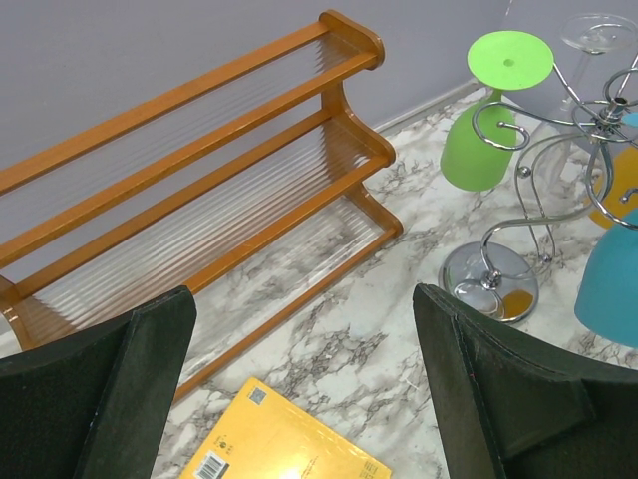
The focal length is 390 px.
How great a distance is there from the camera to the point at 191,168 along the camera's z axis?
0.548 metres

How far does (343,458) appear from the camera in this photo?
18.68 inches

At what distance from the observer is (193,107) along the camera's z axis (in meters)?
0.451

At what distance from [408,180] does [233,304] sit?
1.270 feet

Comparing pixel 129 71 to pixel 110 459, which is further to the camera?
pixel 129 71

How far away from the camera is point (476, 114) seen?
40.1 centimetres

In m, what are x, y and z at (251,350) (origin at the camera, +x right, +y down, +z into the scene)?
(-0.103, 0.153, 0.565)

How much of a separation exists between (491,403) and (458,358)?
20 millimetres

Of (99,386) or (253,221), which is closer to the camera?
(99,386)

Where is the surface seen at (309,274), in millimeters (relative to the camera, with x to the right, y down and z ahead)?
(-21, 48, 628)

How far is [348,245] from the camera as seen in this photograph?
656 mm

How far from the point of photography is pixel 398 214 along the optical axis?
0.689 m

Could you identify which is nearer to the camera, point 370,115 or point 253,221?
point 253,221

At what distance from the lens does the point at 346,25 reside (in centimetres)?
46.0

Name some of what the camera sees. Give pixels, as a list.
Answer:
- teal wine glass [610, 284]
- green glass [482, 150]
- silver wine glass rack [488, 281]

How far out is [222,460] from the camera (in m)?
0.476

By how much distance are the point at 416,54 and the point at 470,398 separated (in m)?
0.765

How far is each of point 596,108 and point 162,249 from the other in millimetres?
581
